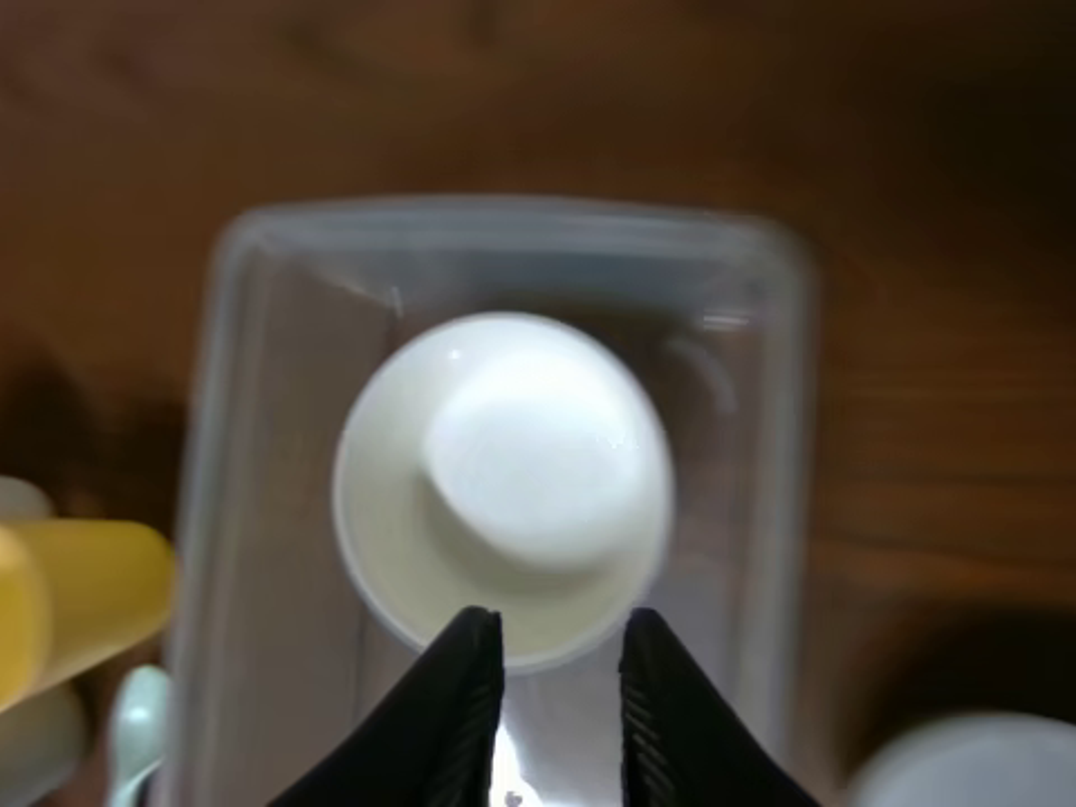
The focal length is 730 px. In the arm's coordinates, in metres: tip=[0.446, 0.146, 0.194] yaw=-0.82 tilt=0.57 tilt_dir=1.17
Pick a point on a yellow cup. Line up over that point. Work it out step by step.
Yellow cup: pixel (34, 595)
Spot straight below the gripper: (683, 532)
Error right in the image ≈ -0.227 m
Error up in the image ≈ -0.023 m
Image right, in the arm's axes = (cos(yaw), sin(yaw)) = (cos(-0.82), sin(-0.82)) = (0.682, -0.731)
Image up, in the arm's axes = (-sin(yaw), cos(yaw)) = (0.731, 0.682)
Move = error right * image right + error up * image up = -0.227 * (0.682, -0.731) + (-0.023) * (0.731, 0.682) = (-0.172, 0.150) m
Target = tip + move = (0.446, 0.146) + (-0.172, 0.150) = (0.274, 0.296) m
Distance to move = sqrt((-0.172)^2 + 0.150^2) = 0.228 m
Lined up before moving (within 0.02 m)? 0.228 >= 0.02, so no
